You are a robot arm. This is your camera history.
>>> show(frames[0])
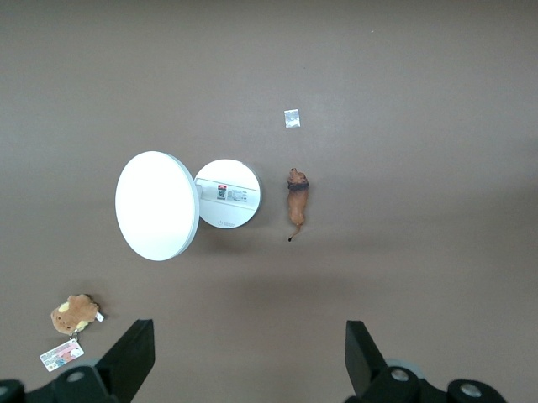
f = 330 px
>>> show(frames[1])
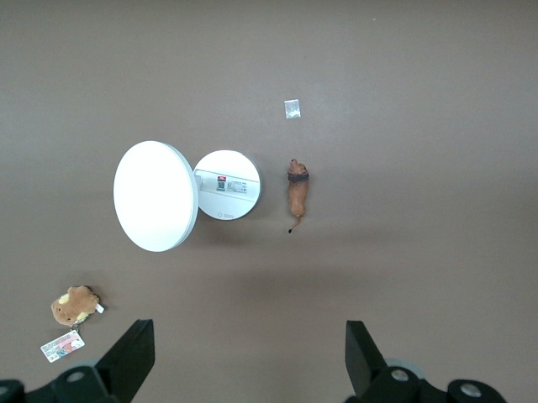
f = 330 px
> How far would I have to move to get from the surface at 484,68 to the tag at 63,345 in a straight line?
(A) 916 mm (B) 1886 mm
(A) 916 mm
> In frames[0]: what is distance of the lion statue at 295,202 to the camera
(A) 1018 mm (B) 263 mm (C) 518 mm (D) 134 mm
(C) 518 mm
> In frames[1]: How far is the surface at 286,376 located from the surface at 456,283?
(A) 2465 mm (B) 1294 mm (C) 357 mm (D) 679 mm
(C) 357 mm
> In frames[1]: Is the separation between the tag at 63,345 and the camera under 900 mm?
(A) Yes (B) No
(A) Yes
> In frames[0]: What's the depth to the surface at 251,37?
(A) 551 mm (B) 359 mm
(A) 551 mm
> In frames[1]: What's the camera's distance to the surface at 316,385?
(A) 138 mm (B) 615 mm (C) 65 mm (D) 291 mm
(B) 615 mm
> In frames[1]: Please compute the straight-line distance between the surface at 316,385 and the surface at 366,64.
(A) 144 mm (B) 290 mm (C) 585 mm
(C) 585 mm
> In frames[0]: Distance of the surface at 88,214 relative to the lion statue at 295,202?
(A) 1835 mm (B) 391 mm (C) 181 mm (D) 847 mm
(B) 391 mm
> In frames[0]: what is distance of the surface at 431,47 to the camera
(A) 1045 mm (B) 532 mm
(B) 532 mm
